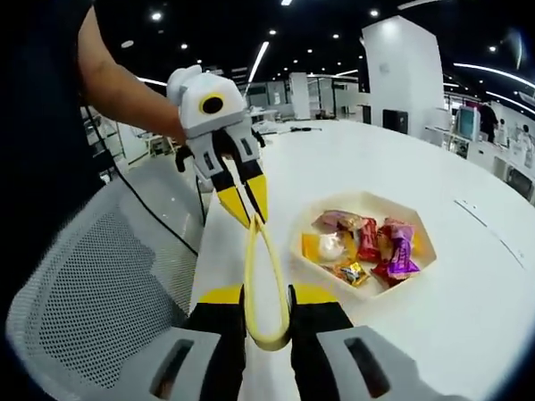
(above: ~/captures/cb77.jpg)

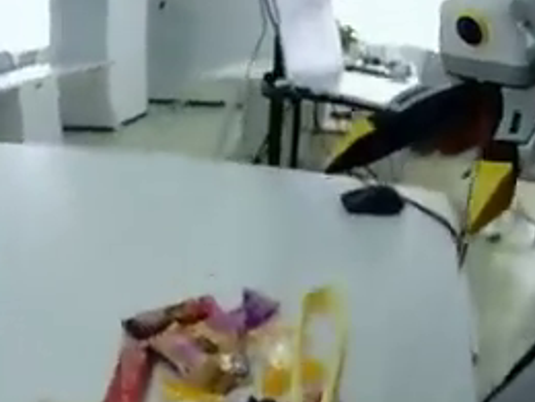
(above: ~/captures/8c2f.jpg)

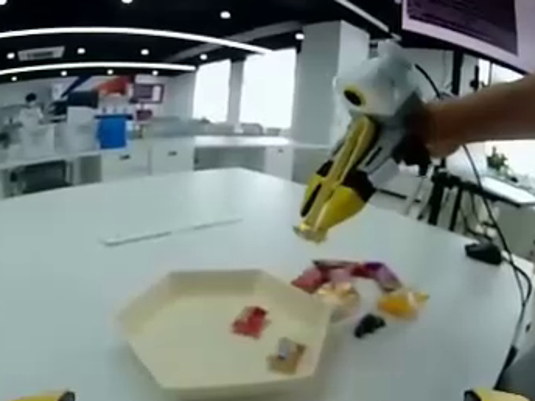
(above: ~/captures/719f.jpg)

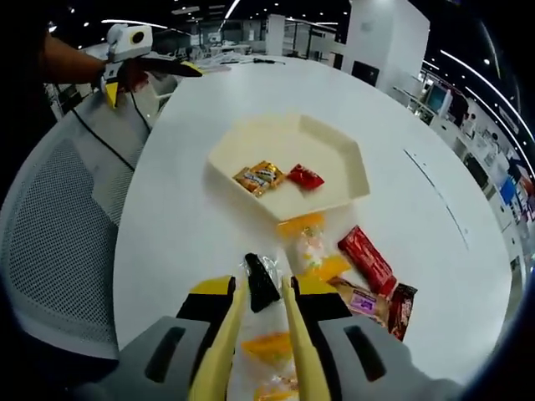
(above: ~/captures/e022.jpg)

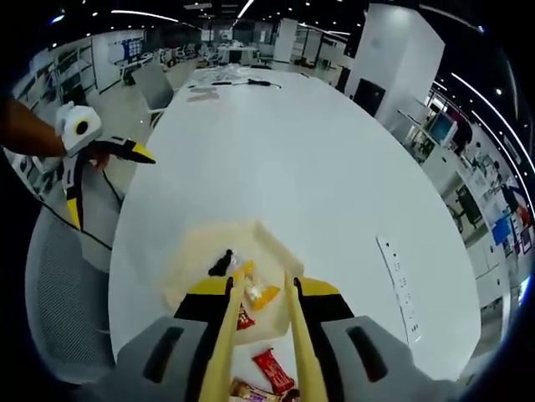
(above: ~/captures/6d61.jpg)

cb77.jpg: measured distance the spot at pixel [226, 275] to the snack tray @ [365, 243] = 19 cm
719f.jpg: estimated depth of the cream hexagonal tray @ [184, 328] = 32 cm
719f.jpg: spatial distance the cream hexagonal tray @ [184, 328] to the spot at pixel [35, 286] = 25 cm
